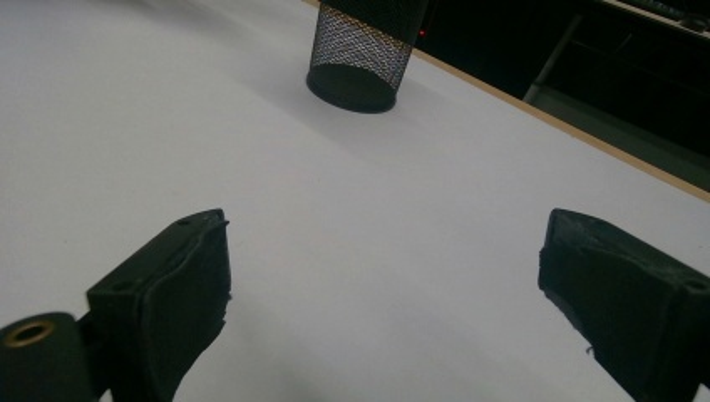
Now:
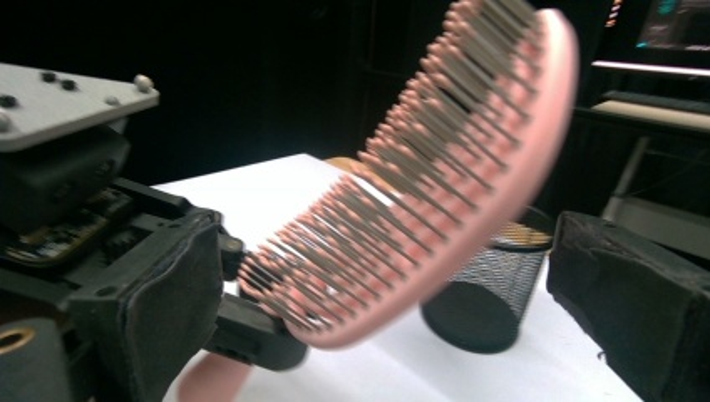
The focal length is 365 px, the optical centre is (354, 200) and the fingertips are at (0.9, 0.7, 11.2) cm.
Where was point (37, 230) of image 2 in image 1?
out of view
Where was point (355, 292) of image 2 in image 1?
out of view
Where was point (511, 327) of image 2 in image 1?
[389, 95]
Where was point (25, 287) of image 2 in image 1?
out of view
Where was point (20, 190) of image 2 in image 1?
out of view
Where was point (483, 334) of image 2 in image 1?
[363, 97]
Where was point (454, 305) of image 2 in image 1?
[336, 77]
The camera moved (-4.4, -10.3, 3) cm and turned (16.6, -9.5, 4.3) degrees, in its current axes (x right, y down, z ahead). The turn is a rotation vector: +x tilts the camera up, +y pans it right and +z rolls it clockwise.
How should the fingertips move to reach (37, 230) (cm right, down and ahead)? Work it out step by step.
In image 1: out of view, so can't triangulate
Depth ≈ 13.9 cm
Right of the camera = (x - centre x) * depth / focal length = (37 - 354) * 13.9 / 365 = -12.1 cm
Down from the camera = (y - centre y) * depth / focal length = (230 - 200) * 13.9 / 365 = 1.1 cm
Offset = (right, down, depth) - fingertips = (-12.1, 1.1, 13.9) - (0.9, 0.7, 11.2) = (-13.0, 0.4, 2.7) cm
Would the fingertips close on that exact spot? no
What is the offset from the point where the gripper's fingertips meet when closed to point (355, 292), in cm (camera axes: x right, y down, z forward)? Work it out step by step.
In image 1: out of view, so can't triangulate
Depth ≈ 10.0 cm
Right of the camera = (x - centre x) * depth / focal length = (355 - 354) * 10.0 / 365 = 0.0 cm
Down from the camera = (y - centre y) * depth / focal length = (292 - 200) * 10.0 / 365 = 2.5 cm
Offset = (right, down, depth) - fingertips = (0.0, 2.5, 10.0) - (0.9, 0.7, 11.2) = (-0.9, 1.8, -1.2) cm
Would the fingertips close on that exact spot? maybe
